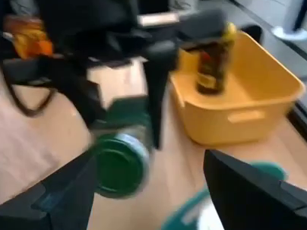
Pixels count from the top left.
need to line up on the yellow jar at column 213, row 57, how much each way
Report lengths in cm. 12.9 centimeters to the right and 1.3 centimeters up
how far sideways is the yellow bin at column 239, row 88 from the tool tip
Report lengths in cm. 19.0 centimeters to the right
Can you tell how far the yellow bin at column 239, row 88 is from the camera? Report lengths in cm. 42.8 centimeters
